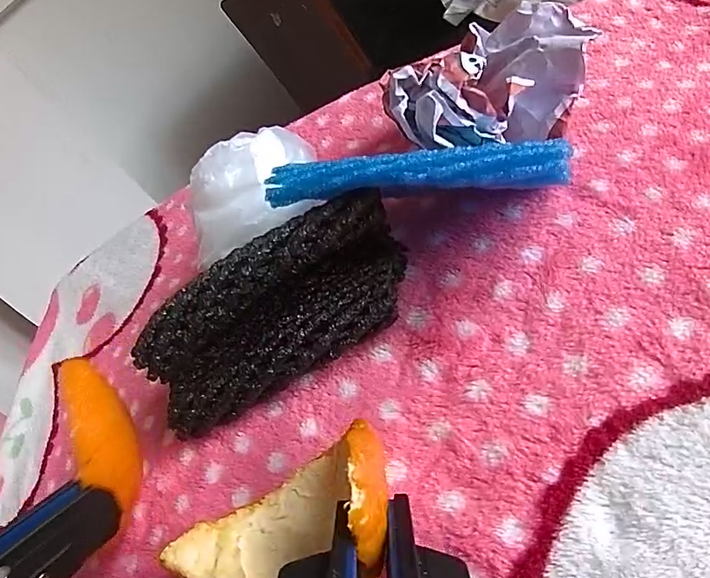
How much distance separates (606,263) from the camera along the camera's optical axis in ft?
0.47

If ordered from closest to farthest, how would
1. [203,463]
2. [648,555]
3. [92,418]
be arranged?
[648,555], [92,418], [203,463]

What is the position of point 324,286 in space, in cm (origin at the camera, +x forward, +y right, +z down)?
(17.6, -1.0, -0.1)

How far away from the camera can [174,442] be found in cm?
19.6

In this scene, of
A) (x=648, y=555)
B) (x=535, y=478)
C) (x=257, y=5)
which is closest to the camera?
(x=648, y=555)

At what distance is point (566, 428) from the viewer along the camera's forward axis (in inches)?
4.72

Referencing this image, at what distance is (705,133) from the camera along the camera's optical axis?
0.15 meters

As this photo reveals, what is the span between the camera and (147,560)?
0.536 ft

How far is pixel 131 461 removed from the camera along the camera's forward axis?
16.6 centimetres

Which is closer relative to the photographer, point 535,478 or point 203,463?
point 535,478

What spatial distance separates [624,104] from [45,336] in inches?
15.12

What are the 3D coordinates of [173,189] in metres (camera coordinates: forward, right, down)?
(1.101, -0.390, -0.225)

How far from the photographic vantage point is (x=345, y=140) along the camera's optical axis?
0.26 meters

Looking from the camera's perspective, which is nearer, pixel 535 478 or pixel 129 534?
pixel 535 478

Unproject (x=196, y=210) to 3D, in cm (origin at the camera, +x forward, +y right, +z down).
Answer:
(19.5, -6.0, -3.1)

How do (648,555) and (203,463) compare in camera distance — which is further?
(203,463)

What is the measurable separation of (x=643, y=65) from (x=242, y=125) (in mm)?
1104

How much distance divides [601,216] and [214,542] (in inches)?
5.97

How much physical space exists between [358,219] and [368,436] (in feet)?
0.24

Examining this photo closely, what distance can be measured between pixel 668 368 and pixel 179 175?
1127 millimetres

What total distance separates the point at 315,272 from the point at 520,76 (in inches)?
3.94

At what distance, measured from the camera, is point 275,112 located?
4.056 ft

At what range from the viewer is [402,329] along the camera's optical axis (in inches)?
6.68
